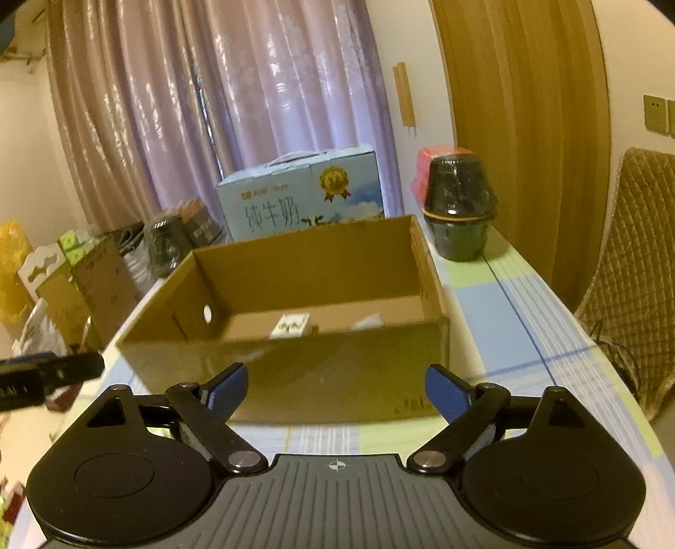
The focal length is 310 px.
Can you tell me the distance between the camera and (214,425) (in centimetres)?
6.7

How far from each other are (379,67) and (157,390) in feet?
4.754

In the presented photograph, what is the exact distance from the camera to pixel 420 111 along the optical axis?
2.607 feet

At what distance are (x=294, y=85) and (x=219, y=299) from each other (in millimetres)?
1174

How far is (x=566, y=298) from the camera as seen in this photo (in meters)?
0.827

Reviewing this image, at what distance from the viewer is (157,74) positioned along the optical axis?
1080 millimetres

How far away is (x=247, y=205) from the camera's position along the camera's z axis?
507 millimetres

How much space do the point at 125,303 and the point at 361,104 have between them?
1.387 metres

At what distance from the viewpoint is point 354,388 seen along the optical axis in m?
0.264

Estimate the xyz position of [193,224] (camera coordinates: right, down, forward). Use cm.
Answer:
(-27.2, -12.3, 54.5)

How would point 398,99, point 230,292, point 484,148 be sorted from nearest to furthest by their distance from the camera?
point 230,292 < point 484,148 < point 398,99

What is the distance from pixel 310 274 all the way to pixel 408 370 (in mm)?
244

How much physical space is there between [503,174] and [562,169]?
0.646ft

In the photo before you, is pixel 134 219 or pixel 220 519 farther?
pixel 134 219

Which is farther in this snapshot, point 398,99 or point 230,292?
point 398,99

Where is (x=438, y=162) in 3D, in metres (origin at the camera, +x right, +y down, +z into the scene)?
(0.162, -0.199, 0.447)

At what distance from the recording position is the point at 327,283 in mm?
457

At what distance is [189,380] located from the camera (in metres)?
0.285

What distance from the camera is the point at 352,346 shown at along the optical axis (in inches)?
9.21

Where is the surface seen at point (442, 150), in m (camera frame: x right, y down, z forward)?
(0.186, -0.241, 0.487)

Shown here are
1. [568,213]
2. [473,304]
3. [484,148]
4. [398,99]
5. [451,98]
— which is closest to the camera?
[473,304]

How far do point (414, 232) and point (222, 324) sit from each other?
33.5cm

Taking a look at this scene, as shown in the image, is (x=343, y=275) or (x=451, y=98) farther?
(x=451, y=98)
